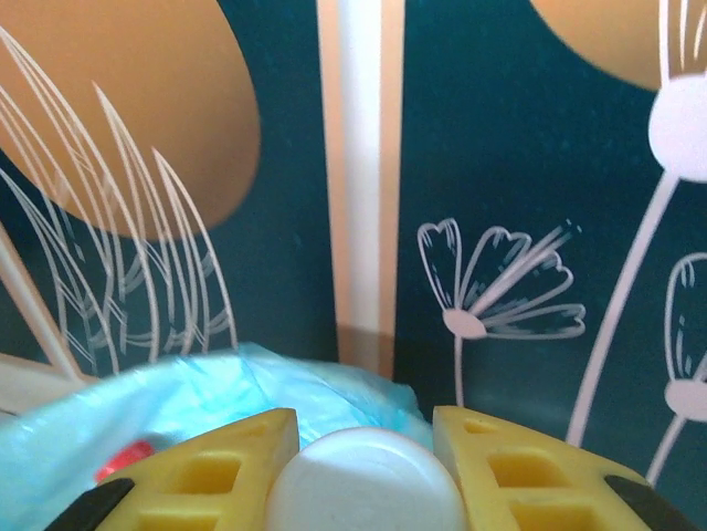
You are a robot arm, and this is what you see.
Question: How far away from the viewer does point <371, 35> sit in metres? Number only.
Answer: 0.209

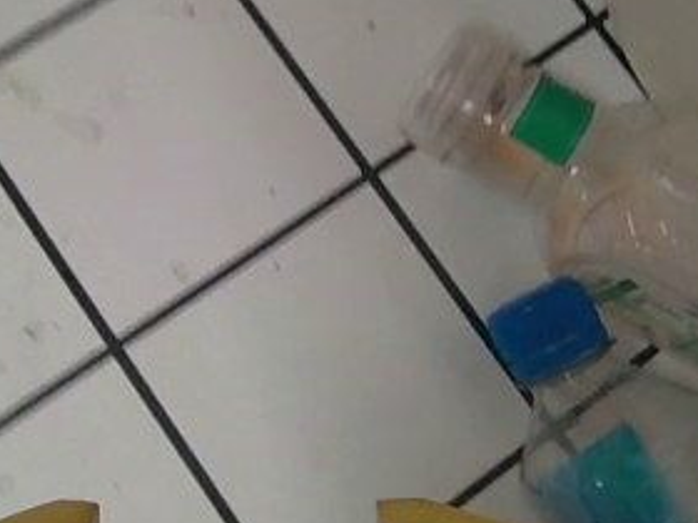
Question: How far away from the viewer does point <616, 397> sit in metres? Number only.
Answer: 0.327

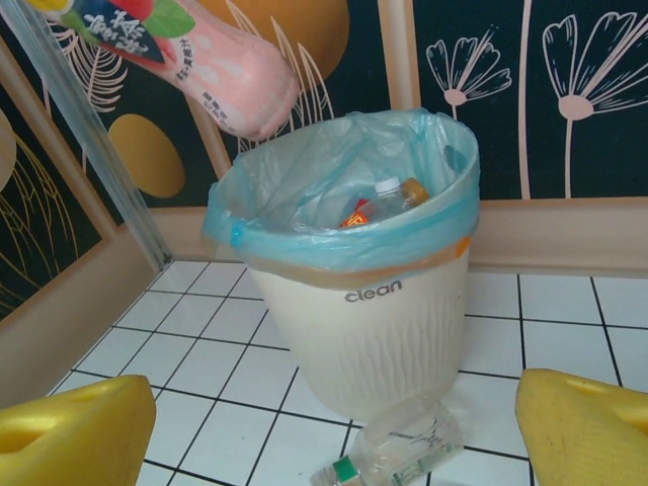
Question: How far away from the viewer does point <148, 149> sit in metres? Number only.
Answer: 0.779

